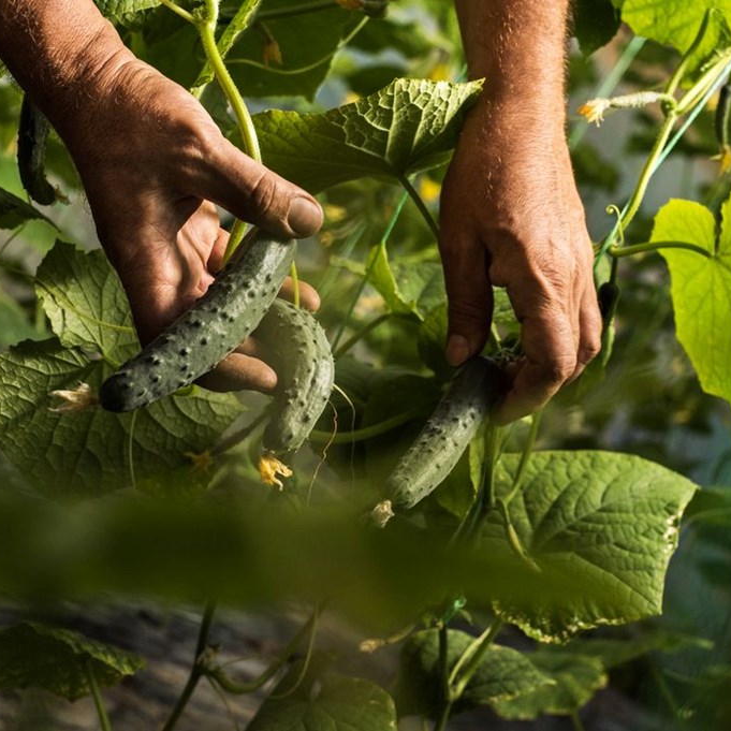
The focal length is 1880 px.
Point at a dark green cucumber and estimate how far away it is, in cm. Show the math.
Pixel: (204, 327)
Edge pixels: (108, 409), (294, 243)
Apparent size = √((294 − 108)² + (409 − 243)²) = 249 px
Physical size ≈ 10.3 cm
Depth = focal length × physical size ÷ apparent size = 1880 × 10.3 ÷ 249 = 77.8 cm
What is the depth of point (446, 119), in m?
0.985
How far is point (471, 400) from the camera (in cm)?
93.8
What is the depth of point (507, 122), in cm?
96.9
